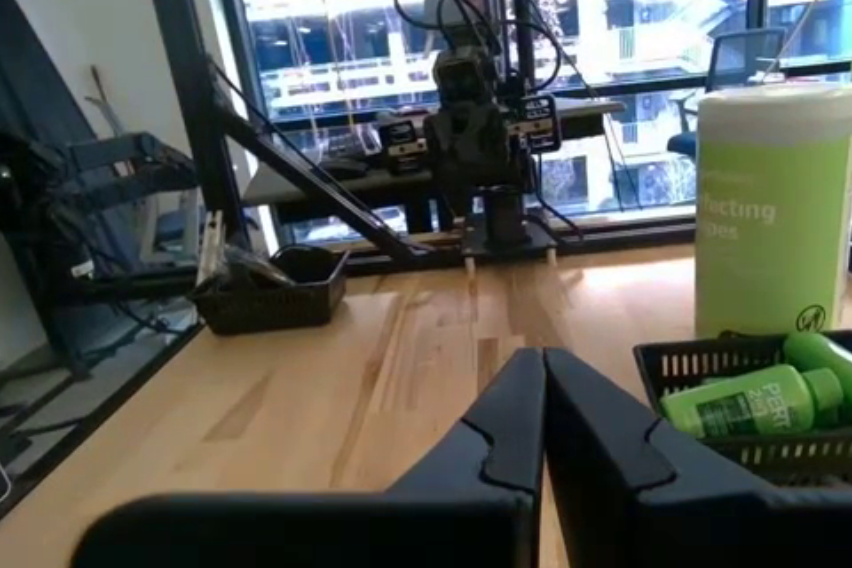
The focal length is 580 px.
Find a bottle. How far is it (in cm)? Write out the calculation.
Position in the image: (769, 402)
Edge pixels: (663, 406), (842, 395)
Span in pixels = sqrt((842 - 663)^2 + (406 - 395)^2) = 179 px
True span: about 9.7 cm
Depth = focal length * true span / span in pixels = 580 * 9.7 / 179 = 31.4 cm
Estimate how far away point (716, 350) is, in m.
0.395
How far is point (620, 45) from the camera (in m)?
3.517
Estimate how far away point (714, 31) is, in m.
3.481
